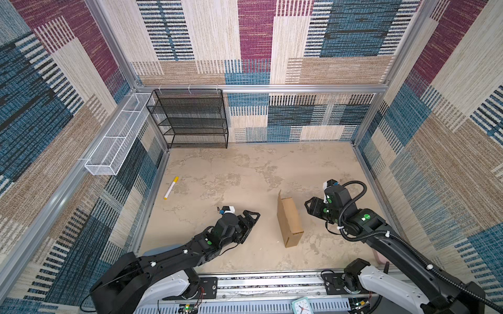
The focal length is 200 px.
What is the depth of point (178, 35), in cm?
79.4
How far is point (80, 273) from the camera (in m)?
0.64
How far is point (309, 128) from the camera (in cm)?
122.5
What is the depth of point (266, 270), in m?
0.80
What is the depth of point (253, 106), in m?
1.09
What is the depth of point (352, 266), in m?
0.68
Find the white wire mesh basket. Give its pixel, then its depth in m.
(109, 156), 0.718 m
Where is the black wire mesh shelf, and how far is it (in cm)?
(188, 118), 112.6 cm
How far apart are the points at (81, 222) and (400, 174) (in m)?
1.28
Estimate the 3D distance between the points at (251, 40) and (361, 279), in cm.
96.5
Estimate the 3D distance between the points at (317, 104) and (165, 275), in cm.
102.5
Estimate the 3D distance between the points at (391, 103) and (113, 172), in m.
1.22
